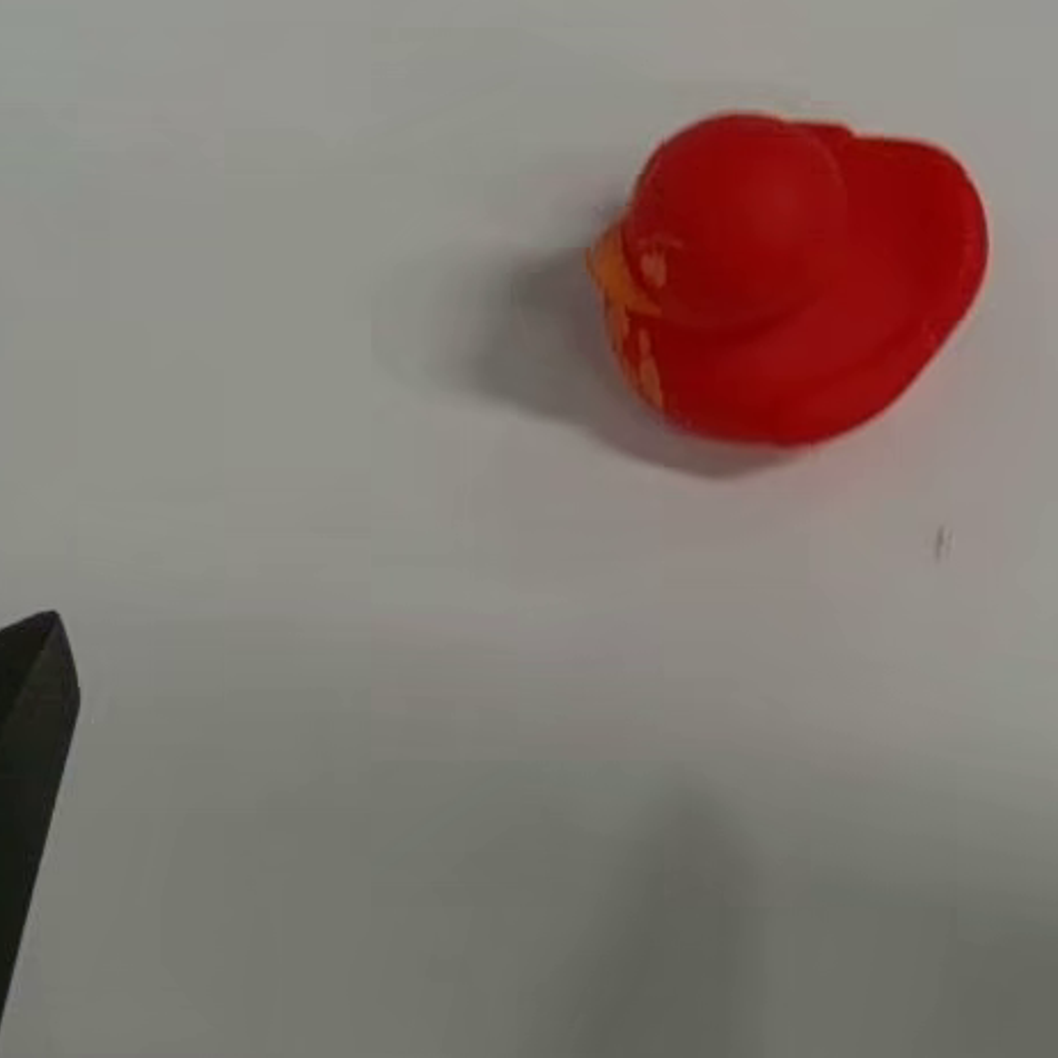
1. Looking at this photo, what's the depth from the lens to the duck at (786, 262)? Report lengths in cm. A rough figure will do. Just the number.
18
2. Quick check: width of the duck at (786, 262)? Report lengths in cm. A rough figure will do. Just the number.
5
